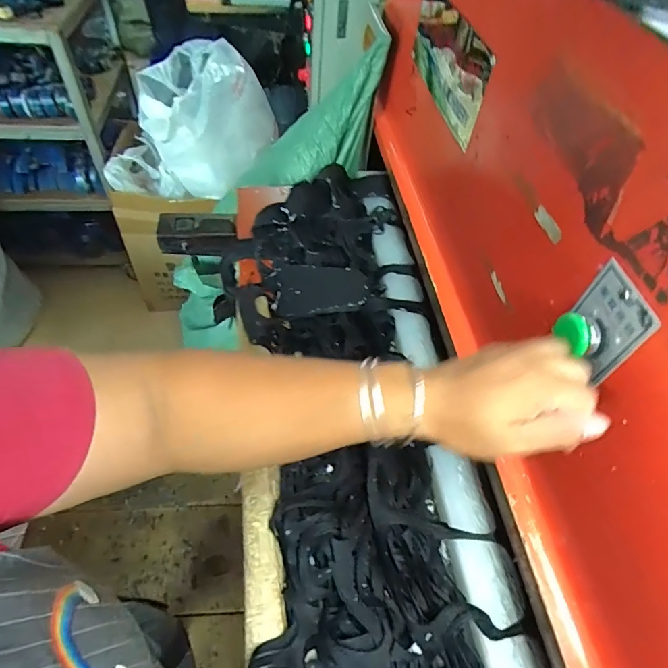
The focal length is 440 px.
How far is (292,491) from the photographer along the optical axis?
0.456 m

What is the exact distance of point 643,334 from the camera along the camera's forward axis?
0.934 feet

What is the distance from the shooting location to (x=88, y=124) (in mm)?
1333

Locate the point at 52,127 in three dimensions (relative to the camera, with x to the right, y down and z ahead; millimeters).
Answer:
(-762, -558, 1180)

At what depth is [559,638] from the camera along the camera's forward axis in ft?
1.156

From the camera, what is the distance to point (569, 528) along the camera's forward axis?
1.213ft

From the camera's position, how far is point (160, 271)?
159.0cm

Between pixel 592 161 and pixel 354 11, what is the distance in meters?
1.058

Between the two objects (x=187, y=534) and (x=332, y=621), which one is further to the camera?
(x=187, y=534)

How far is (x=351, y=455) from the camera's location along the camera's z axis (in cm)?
49.1

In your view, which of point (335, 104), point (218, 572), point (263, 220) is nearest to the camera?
point (263, 220)

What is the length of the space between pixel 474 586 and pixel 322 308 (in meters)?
0.365

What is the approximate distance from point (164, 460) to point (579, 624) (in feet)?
1.152

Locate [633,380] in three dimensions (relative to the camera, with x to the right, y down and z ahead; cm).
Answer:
(20.6, 3.2, 30.1)

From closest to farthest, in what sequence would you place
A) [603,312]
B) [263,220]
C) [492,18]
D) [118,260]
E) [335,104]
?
[603,312] → [263,220] → [335,104] → [492,18] → [118,260]

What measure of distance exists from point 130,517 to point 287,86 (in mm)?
2394

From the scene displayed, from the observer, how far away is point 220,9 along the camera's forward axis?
1.237m

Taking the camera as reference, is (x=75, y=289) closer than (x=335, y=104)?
No

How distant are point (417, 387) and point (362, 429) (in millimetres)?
50

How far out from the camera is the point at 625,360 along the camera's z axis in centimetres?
30.0

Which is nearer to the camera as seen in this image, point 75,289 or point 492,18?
point 492,18

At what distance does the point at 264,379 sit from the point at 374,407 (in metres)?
0.080

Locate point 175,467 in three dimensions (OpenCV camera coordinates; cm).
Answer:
(-11.1, 9.3, 30.4)
